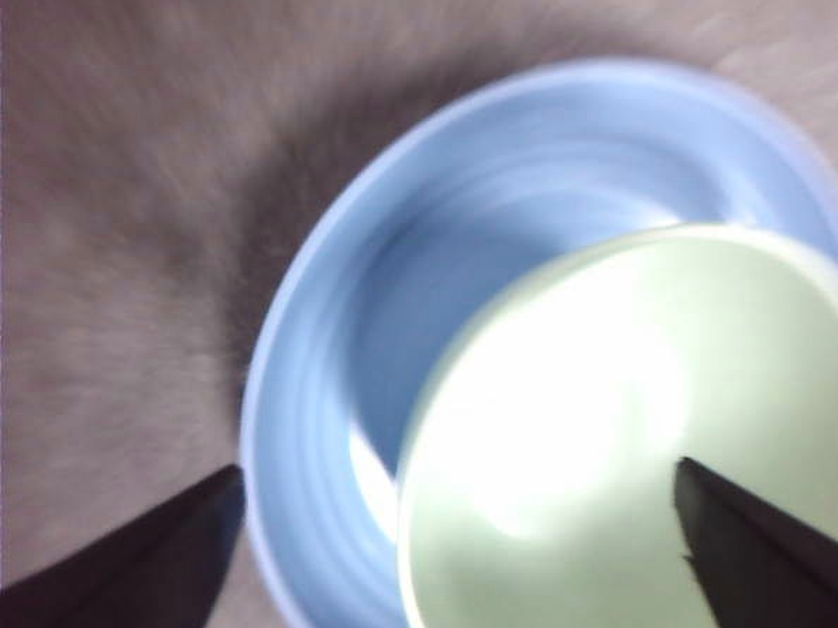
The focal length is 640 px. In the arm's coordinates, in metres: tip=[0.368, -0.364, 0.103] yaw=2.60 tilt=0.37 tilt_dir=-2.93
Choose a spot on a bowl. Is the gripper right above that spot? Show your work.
Bowl: pixel (620, 466)
Where the gripper would land: (437, 443)
Error right in the picture ~ 0.074 m
Error up in the picture ~ -0.029 m
Picture right, in the arm's axes = (cos(yaw), sin(yaw)) = (cos(2.60), sin(2.60)) = (-0.857, 0.516)
Picture up, in the arm's axes = (-sin(yaw), cos(yaw)) = (-0.516, -0.857)
Move = error right * picture right + error up * picture up = 0.074 * (-0.857, 0.516) + (-0.029) * (-0.516, -0.857) = (-0.048, 0.063) m
New position = tip + move = (0.368, -0.364) + (-0.048, 0.063) = (0.320, -0.301) m
Length of the move = sqrt((-0.048)**2 + 0.063**2) = 0.079 m
Lined up (within 0.02 m)? 0.079 >= 0.02, so no
